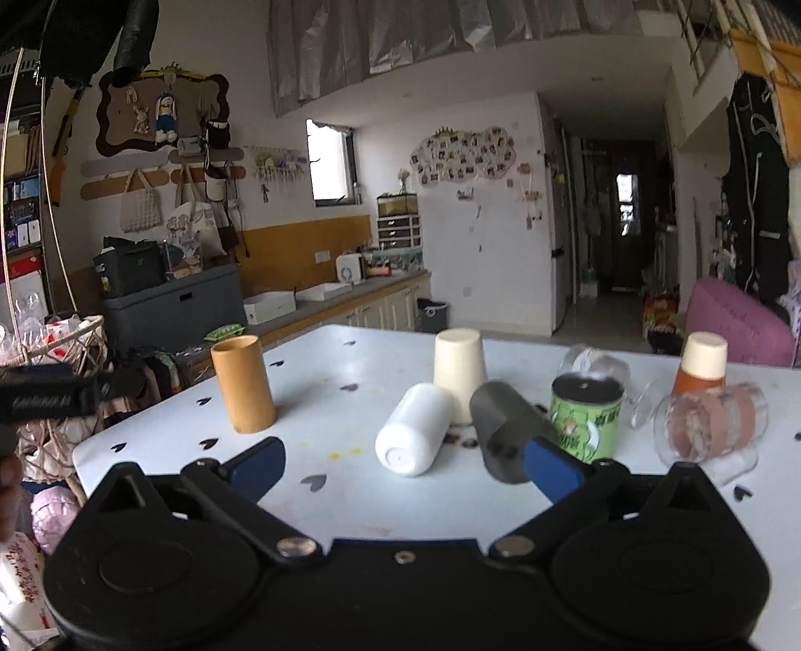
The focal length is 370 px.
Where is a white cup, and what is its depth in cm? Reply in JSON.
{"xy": [415, 435], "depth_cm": 32.6}
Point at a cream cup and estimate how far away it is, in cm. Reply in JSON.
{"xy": [459, 369], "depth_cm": 40.9}
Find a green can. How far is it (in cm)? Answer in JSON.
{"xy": [583, 418], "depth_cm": 29.2}
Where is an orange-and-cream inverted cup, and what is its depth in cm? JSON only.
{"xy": [701, 364], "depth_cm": 31.5}
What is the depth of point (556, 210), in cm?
254.6
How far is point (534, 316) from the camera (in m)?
2.72
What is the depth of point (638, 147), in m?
3.18
